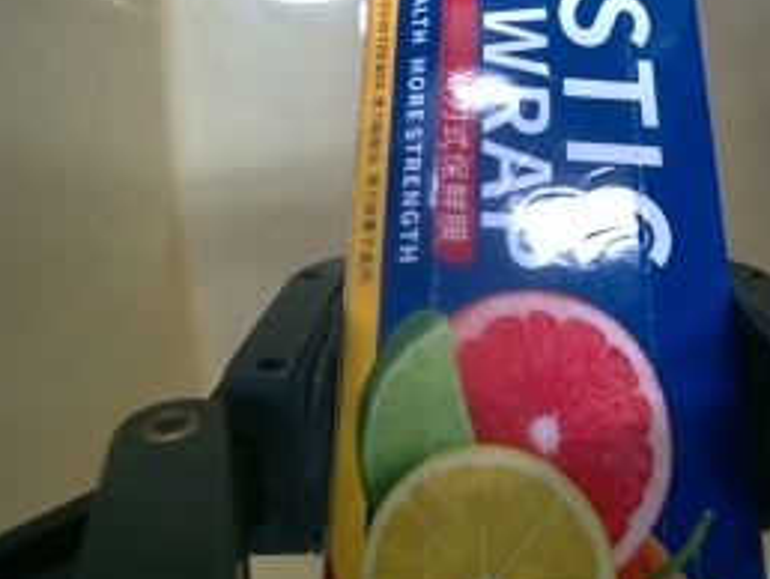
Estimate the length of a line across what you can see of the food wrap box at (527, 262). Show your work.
Physical size ~ 5.2 cm
Edges: (350, 262), (726, 262)
Size in the image = 726 - 350 = 376 px
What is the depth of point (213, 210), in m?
0.241
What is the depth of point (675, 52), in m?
0.102
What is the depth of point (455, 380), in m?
0.081
